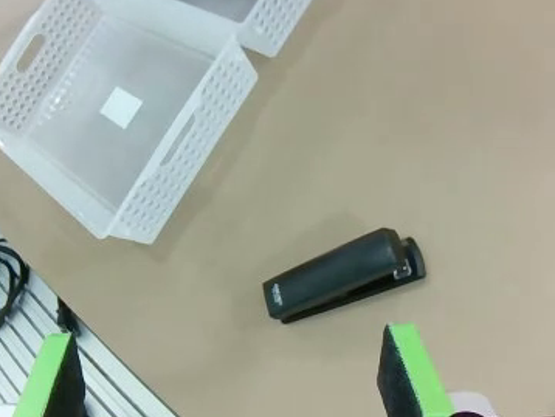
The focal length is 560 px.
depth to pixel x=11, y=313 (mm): 758
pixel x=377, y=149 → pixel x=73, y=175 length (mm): 332
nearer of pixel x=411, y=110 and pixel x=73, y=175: pixel x=411, y=110
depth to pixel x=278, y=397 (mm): 433
